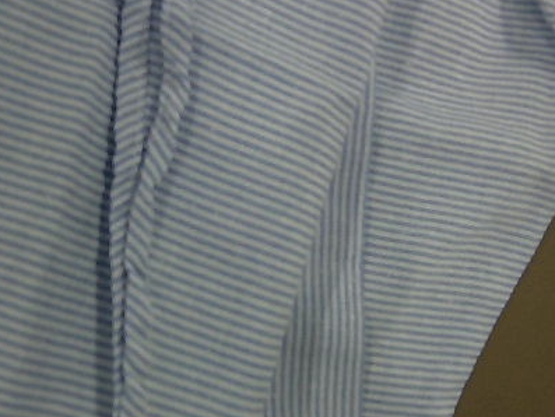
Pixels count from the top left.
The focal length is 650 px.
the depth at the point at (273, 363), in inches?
6.2 in
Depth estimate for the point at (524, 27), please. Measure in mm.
201 mm
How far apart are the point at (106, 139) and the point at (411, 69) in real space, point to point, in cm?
8.9 cm
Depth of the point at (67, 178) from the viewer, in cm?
15.0 cm
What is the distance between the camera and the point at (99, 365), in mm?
153 mm
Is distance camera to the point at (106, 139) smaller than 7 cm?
No
